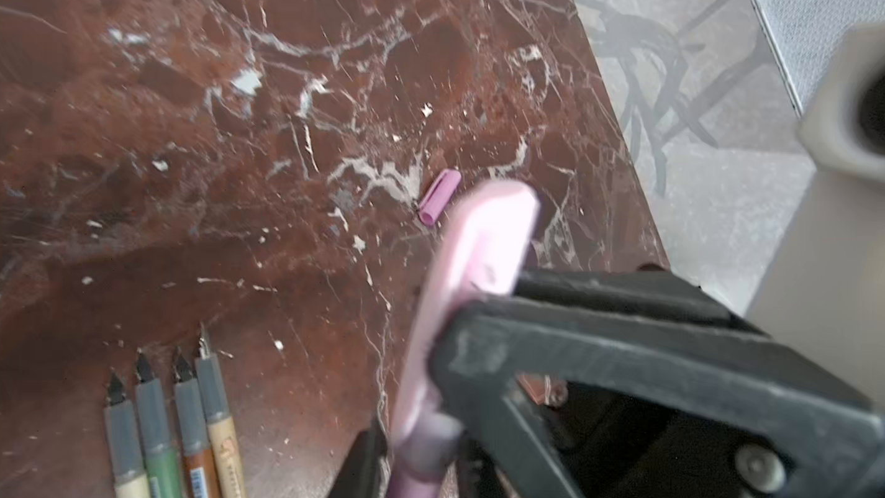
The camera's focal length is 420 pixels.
Q1. Estimate how far the pink pen at (x=474, y=243) sits to the left or right of the gripper tips. Answer in mm. Answer in JSON. Positive means right.
A1. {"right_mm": 11}

